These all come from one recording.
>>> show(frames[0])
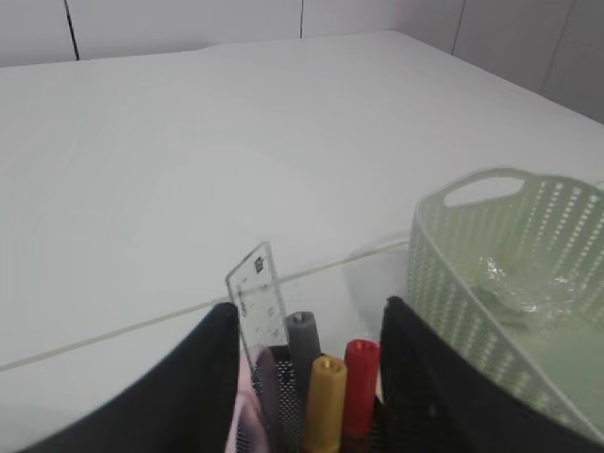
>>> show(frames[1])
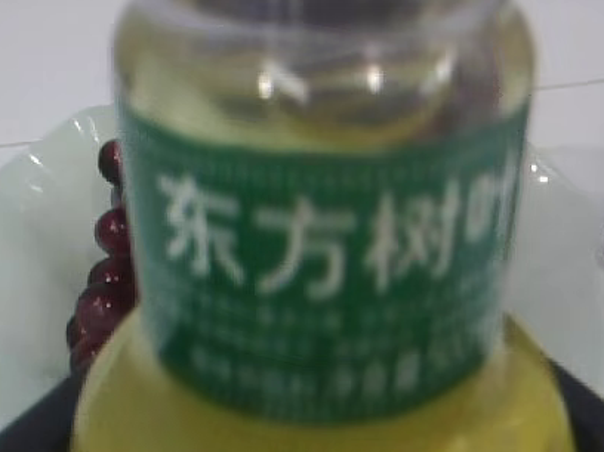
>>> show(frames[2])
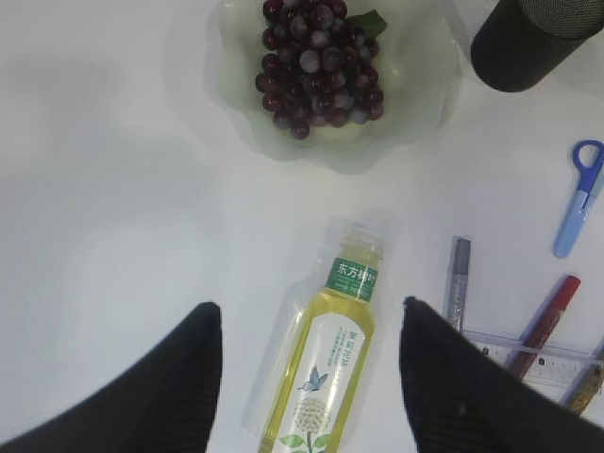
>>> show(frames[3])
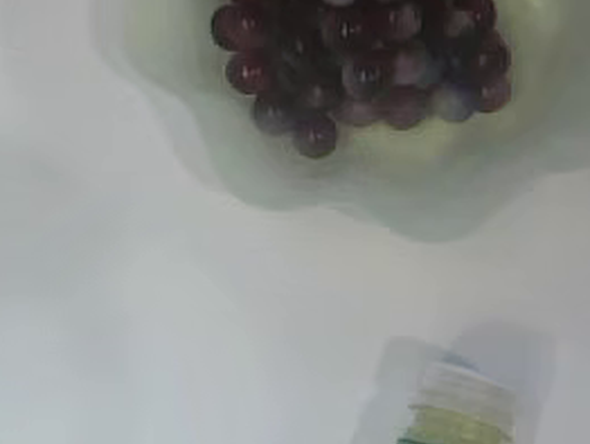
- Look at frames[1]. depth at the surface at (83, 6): 551mm
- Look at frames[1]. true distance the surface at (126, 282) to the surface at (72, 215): 49mm
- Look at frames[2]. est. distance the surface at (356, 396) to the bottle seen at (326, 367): 78mm
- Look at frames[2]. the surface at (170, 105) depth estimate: 466mm
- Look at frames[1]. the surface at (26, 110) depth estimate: 425mm
